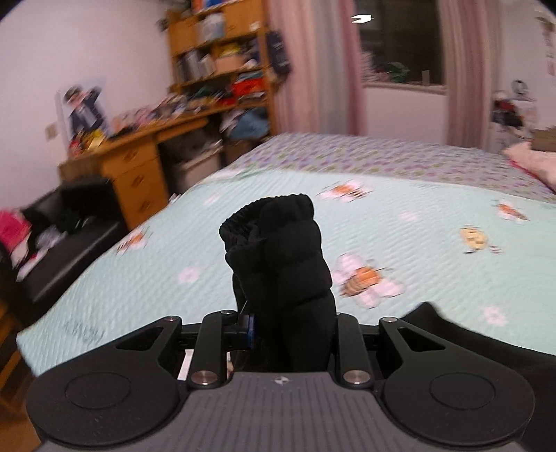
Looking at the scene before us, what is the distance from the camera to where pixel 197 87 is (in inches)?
81.61

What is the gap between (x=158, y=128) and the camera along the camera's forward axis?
1.332 meters

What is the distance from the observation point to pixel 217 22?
5.400 ft

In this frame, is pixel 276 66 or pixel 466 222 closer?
pixel 466 222

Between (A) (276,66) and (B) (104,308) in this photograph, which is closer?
(B) (104,308)

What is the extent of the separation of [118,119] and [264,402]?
209.5cm

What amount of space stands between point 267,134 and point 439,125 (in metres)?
1.661

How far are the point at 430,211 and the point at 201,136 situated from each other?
6.599 feet

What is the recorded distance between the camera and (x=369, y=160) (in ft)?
3.431

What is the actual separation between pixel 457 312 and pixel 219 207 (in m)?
0.652

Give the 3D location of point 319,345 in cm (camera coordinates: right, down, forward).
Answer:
(1.4, 4.0, 9.2)

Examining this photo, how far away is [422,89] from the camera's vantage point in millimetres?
1885

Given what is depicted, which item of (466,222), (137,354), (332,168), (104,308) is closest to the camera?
(137,354)

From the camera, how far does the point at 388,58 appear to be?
1.977 meters

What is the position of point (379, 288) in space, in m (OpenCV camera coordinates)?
(0.166, 0.085, 0.417)

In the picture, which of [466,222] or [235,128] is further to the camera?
[235,128]

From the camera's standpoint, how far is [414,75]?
6.472 ft

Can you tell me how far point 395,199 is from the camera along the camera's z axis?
2.293 ft

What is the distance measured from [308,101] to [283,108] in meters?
0.248

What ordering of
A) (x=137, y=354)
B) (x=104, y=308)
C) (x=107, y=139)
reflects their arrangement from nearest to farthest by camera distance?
(x=137, y=354), (x=104, y=308), (x=107, y=139)

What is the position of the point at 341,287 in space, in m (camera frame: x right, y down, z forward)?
(0.100, 0.083, 0.430)

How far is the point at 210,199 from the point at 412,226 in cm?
59.2

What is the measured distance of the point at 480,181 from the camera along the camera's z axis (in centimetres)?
81.0
